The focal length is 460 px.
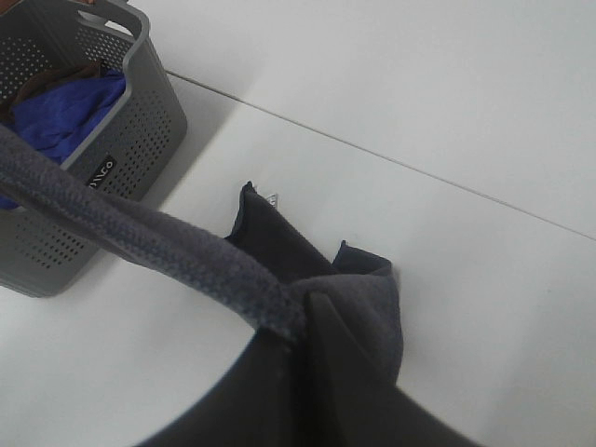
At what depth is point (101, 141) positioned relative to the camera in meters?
0.501

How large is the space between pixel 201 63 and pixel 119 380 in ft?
1.604

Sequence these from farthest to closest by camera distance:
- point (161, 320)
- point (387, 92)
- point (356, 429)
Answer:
point (387, 92) > point (161, 320) > point (356, 429)

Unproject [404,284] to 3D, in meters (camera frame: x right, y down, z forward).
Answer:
(0.129, 0.093, 0.565)

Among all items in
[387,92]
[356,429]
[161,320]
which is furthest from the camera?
[387,92]

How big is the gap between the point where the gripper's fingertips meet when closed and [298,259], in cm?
45.8

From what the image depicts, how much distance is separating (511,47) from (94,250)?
66.1 centimetres

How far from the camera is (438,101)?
67.8cm

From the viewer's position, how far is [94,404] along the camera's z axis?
0.540m

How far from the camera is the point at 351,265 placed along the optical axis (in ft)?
1.895

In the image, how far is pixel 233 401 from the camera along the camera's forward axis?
71 millimetres

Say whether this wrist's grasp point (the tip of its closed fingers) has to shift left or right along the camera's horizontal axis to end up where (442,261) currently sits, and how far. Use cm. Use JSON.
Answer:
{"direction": "right", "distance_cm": 17.7}

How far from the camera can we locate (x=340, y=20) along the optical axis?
773 mm

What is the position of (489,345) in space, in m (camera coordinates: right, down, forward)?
(0.212, 0.154, 0.522)

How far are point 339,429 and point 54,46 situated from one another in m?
0.715

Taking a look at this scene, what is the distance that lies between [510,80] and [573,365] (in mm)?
394

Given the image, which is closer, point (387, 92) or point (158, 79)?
point (158, 79)

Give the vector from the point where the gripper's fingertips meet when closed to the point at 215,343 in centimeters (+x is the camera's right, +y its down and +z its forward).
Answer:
(-9.9, 13.0, 43.6)

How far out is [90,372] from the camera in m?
0.558

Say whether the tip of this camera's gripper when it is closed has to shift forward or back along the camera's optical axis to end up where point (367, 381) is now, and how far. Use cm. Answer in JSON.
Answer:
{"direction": "back", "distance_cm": 4.3}

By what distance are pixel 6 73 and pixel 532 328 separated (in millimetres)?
724

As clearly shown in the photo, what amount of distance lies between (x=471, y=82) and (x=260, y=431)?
0.708 m

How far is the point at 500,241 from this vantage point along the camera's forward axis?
57.5cm

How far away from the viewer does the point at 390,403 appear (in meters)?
0.071

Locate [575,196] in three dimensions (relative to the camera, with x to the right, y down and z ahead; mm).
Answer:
(346, -14, 589)

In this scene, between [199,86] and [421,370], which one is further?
[199,86]

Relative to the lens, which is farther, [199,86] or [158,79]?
[199,86]
